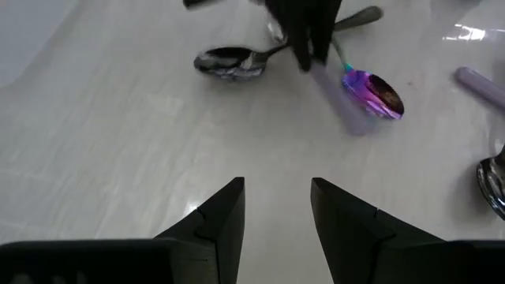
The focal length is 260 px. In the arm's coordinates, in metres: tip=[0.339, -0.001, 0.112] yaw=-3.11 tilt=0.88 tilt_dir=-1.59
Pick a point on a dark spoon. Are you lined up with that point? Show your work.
Dark spoon: at (229, 61)
Where the gripper would land if lowered straight down: (260, 235)
Error right in the picture ≈ -0.030 m
Error up in the picture ≈ 0.139 m
Picture right, in the arm's axes = (cos(yaw), sin(yaw)) = (cos(-3.11), sin(-3.11)) = (-1.000, -0.032)
Picture up, in the arm's axes = (-sin(yaw), cos(yaw)) = (0.032, -1.000)
Move = error right × picture right + error up × picture up = -0.030 × (-1.000, -0.032) + 0.139 × (0.032, -1.000) = (0.034, -0.138) m
New position = tip + move = (0.339, -0.001) + (0.034, -0.138) = (0.373, -0.139) m
Distance to move = √(0.034² + (-0.138)²) = 0.142 m
Lined up (within 0.02 m)? 0.142 ≥ 0.02, so no
